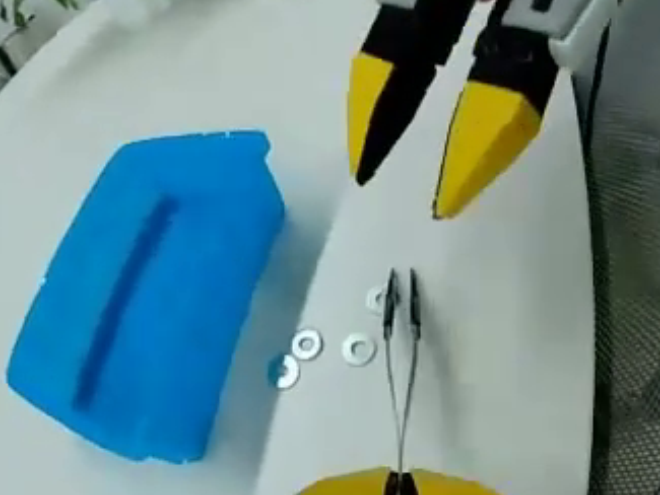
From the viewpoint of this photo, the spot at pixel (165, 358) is 21.6 cm away.
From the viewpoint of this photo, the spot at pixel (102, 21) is 71.3 cm away.
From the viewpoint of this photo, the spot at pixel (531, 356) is 16.7 cm away.
